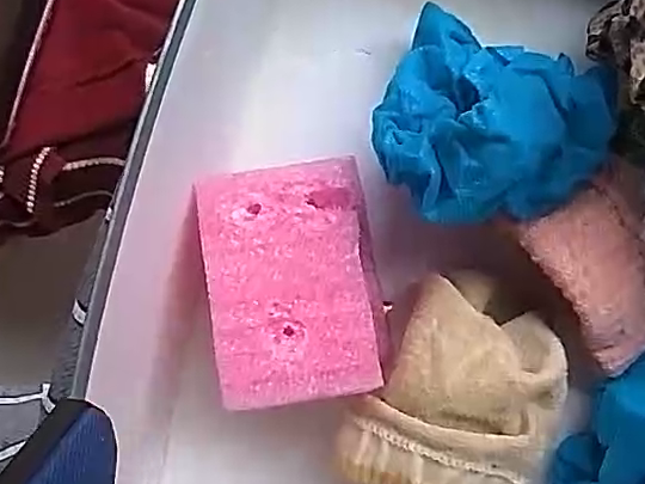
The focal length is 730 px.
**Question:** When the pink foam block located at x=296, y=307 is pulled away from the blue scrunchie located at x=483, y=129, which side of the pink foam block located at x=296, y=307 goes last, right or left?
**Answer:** right

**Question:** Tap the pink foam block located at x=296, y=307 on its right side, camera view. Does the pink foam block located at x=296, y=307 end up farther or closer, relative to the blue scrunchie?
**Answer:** farther

